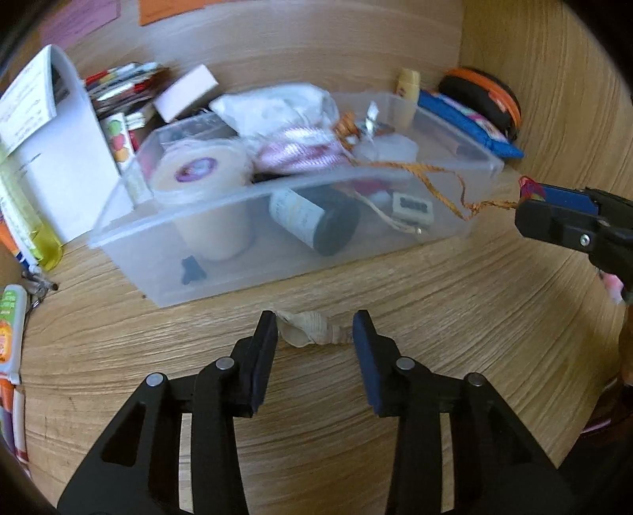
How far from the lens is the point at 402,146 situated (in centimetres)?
18.5

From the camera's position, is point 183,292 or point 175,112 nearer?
point 183,292

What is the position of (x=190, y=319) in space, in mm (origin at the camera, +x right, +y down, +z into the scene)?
(-81, 40, 137)

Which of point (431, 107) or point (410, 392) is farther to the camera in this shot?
point (431, 107)

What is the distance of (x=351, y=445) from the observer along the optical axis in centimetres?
9.3

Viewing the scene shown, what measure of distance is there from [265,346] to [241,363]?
1.5 cm

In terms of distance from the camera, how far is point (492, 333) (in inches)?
5.01

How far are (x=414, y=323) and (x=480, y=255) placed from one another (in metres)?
0.095

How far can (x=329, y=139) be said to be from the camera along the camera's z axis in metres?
0.139

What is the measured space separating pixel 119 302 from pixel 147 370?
0.219ft

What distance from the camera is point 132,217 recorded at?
11.4 cm

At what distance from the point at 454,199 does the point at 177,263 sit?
17.3cm

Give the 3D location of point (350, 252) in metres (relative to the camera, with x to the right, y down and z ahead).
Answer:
(0.022, -0.003, 0.157)

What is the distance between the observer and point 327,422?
102mm

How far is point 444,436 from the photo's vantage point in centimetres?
8.9

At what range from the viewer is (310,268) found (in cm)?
15.7

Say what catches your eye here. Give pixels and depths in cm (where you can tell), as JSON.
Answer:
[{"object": "clear plastic bin", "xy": [220, 214]}, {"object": "dark-capped bottle", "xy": [312, 220], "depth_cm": 12.1}, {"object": "wooden desk", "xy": [395, 301], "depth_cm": 14.7}, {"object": "small pale seashell", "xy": [307, 330], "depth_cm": 12.8}]
